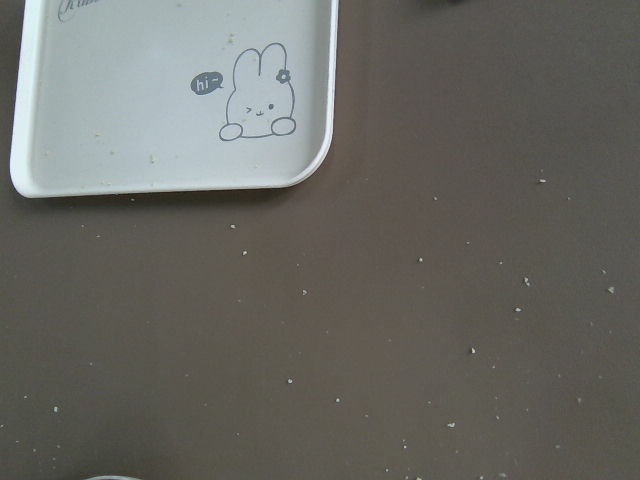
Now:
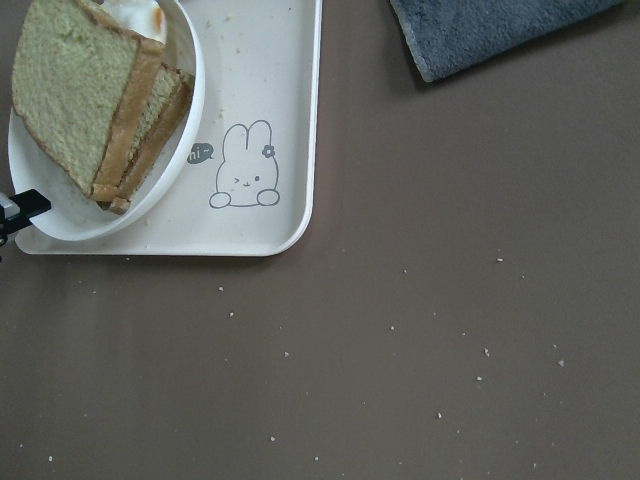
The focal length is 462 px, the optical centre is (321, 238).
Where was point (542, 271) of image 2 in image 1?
[590, 191]
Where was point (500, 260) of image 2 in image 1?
[543, 181]
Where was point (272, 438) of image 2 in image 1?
[289, 380]
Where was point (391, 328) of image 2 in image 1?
[419, 260]
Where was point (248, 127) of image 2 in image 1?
[261, 51]
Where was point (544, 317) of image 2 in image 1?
[592, 241]
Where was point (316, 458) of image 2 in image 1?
[337, 400]
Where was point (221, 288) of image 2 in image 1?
[233, 226]
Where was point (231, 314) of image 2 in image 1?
[244, 253]
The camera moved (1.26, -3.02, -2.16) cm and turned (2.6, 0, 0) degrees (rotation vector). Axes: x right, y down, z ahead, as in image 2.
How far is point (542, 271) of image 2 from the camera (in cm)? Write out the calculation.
Same point in image 1: (590, 191)
Lens distortion: small
With the camera's turn undone = (590, 191) rotated by (-2.6, 0, 0) degrees = (589, 212)
Disparity in y = 212 - 271 = -59 px
Pixels from centre = 212 - 238 = -26 px
Depth = (focal length * move down - pixels from centre * move ahead) / disparity = (462 * (-3.02) - (-26) * (-2.16)) / (-59) = (-1395.24 - 56.16) / (-59) = -1451.4 / (-59) = 24.6 cm
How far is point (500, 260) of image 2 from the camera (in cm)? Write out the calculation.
Same point in image 1: (543, 181)
Lens distortion: small
With the camera's turn undone = (543, 181) rotated by (-2.6, 0, 0) degrees = (542, 202)
Disparity in y = 202 - 260 = -58 px
Pixels from centre = 202 - 238 = -36 px
Depth = (focal length * move down - pixels from centre * move ahead) / disparity = (462 * (-3.02) - (-36) * (-2.16)) / (-58) = (-1395.24 - 77.76) / (-58) = -1473 / (-58) = 25.4 cm
